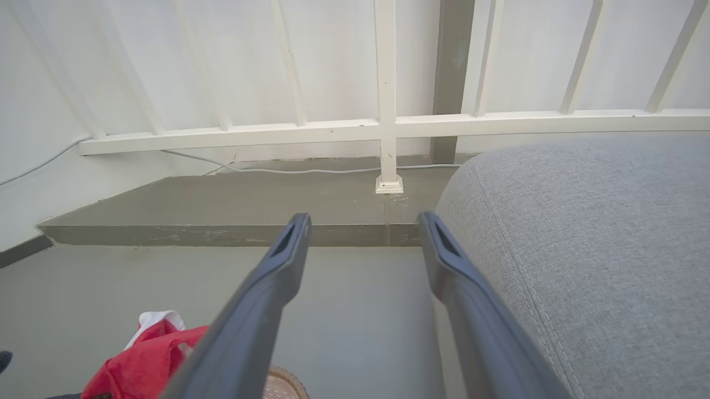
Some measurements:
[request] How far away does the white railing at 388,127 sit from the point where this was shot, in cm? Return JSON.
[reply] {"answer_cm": 60.6}
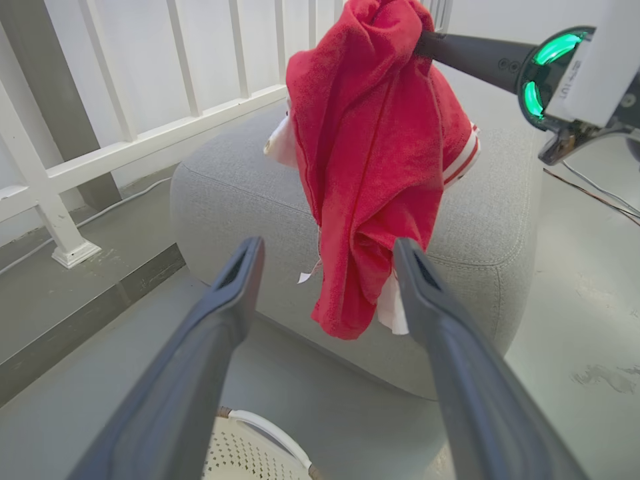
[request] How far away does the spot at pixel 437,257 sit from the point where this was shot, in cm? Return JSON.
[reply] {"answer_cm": 35.2}
